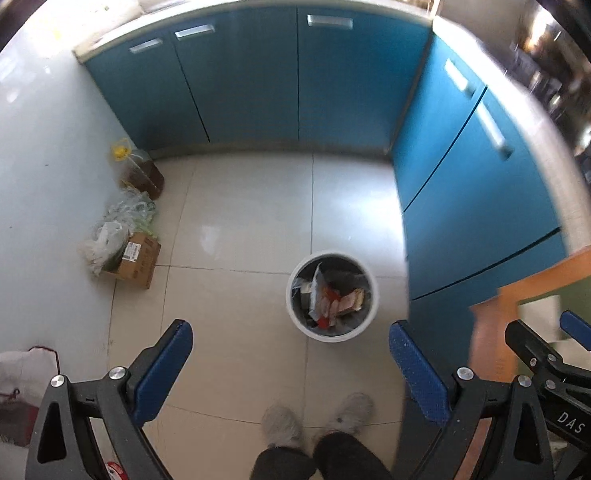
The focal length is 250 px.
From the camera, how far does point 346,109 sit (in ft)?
2.730

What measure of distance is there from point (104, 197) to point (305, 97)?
922 millimetres

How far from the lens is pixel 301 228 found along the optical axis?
0.986 metres

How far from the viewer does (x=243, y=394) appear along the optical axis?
754mm

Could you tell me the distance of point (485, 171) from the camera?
385 mm

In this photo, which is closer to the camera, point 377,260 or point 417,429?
point 417,429

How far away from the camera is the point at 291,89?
2.492ft

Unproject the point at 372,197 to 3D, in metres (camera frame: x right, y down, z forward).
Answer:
(0.338, -0.188, 1.031)

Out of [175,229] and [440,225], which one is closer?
[440,225]

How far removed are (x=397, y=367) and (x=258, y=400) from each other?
529 millimetres

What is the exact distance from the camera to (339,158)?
1.111 meters

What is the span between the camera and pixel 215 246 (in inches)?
38.14

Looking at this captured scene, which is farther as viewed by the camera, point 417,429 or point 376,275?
point 376,275

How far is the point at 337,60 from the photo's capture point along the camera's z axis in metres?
0.630

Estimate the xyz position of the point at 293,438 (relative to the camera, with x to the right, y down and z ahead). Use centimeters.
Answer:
(-0.2, 69.7, 65.6)

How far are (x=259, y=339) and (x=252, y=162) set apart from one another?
79.0 cm

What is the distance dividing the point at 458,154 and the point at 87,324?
1390mm

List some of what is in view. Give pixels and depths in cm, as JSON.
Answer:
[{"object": "round white plastic trash bin", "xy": [332, 296], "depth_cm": 77.4}]
